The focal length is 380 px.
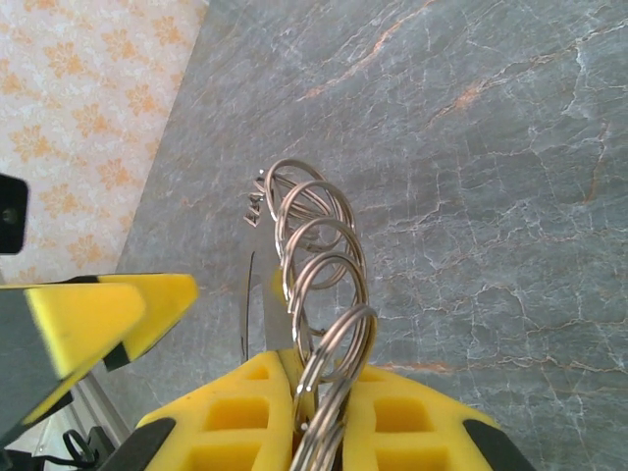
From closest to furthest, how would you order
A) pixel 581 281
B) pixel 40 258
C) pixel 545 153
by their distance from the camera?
pixel 581 281, pixel 545 153, pixel 40 258

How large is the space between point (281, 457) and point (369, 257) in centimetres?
21.5

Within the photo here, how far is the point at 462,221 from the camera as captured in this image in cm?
22.4

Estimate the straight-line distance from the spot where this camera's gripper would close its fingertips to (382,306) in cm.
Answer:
15.8

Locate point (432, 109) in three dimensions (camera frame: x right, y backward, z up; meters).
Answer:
(0.079, -0.263, 0.084)

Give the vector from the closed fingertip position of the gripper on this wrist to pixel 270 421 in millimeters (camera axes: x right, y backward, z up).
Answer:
(-8, 30, 4)

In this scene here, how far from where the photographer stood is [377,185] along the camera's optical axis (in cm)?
27.8

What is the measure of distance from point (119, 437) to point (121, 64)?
582mm

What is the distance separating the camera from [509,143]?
8.56 inches

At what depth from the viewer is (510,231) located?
8.00 inches

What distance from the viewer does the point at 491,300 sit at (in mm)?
200

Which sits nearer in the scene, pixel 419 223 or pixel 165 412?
pixel 165 412

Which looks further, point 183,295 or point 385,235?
point 385,235

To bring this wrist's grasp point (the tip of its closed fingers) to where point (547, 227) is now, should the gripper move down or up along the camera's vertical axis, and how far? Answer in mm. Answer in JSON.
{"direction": "up", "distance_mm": 38}

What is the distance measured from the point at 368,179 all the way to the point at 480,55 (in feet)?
0.36

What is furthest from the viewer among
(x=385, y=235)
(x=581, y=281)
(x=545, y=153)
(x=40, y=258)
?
(x=40, y=258)

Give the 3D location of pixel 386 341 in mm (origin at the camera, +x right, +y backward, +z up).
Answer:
(42, -237, -68)

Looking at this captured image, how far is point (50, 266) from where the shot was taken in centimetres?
61.8

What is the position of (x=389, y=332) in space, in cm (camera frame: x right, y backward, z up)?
(4.4, -23.7, -6.2)

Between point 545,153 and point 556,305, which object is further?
point 545,153

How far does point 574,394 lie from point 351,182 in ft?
0.63

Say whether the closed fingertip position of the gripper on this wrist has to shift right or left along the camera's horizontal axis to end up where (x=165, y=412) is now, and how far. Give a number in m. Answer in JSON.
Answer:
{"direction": "left", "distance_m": 0.027}

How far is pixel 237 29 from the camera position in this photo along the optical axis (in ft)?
1.80

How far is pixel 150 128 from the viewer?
70.2 cm

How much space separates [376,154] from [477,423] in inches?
9.59

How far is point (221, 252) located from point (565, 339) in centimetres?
31.6

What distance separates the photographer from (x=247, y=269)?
359 millimetres
